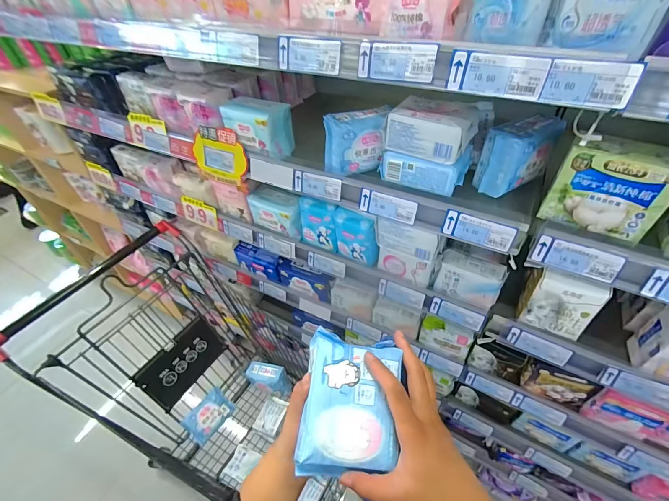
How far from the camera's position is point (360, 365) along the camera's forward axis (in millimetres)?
312

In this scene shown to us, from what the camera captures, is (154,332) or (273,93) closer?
(273,93)

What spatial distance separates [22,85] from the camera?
1.090 meters

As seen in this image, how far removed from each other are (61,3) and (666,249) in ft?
3.466

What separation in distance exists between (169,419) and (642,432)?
110.2 centimetres

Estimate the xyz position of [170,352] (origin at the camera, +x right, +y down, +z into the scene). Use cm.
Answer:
(-47.1, 29.4, 92.0)

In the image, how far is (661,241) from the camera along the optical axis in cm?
41.0

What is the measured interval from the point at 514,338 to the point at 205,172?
67.1cm

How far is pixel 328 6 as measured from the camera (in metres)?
0.438

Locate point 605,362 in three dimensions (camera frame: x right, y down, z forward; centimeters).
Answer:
(42.9, 17.8, 50.8)

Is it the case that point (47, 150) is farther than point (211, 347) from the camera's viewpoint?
Yes

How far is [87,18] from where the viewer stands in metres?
0.590

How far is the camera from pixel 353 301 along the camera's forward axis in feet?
2.581

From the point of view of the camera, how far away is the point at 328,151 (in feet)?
1.731

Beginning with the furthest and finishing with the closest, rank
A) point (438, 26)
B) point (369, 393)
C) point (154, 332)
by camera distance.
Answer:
point (154, 332) > point (438, 26) > point (369, 393)

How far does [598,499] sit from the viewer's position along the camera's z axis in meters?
0.798

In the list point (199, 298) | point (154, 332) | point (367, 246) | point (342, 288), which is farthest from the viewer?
point (199, 298)

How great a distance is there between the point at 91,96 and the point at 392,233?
2.617ft

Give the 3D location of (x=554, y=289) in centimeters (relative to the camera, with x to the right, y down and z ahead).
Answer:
(33.9, 6.0, 49.3)

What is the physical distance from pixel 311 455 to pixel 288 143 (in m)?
0.505

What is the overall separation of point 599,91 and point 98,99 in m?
0.970

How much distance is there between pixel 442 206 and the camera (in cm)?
50.0
